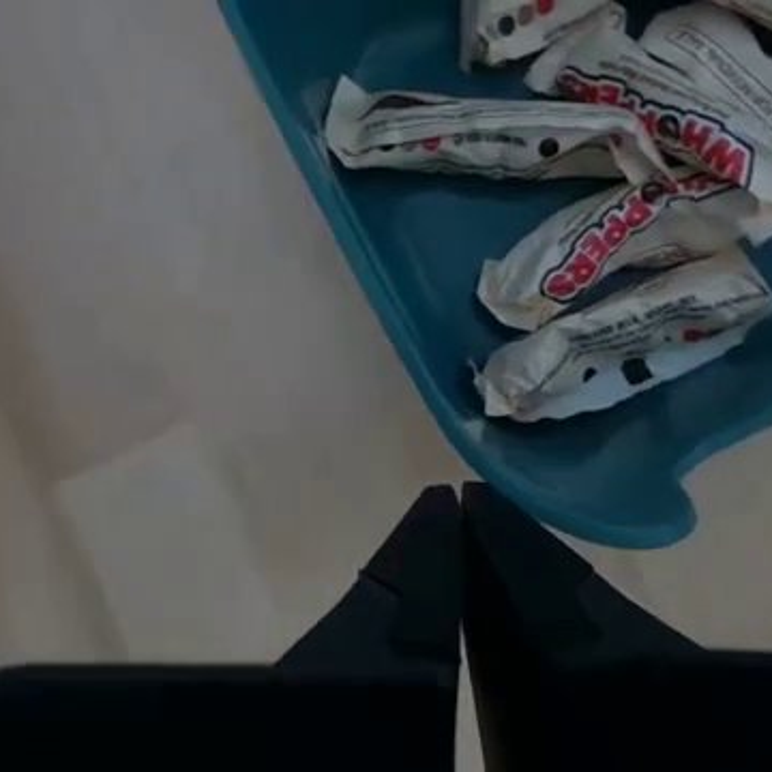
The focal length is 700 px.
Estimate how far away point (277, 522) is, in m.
0.19
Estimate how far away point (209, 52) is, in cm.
19.2
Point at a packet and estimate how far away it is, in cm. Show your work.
Pixel: (665, 324)
Endpoints: (485, 407), (763, 283)
Span in pixels = sqrt((763 - 485)^2 + (407 - 283)^2) = 304 px
Physical span ≈ 7.3 cm
Depth = focal length * physical span / span in pixels = 700 * 7.3 / 304 = 16.8 cm
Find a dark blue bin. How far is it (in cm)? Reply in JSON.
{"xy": [590, 470], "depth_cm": 16.3}
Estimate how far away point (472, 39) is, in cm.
17.9
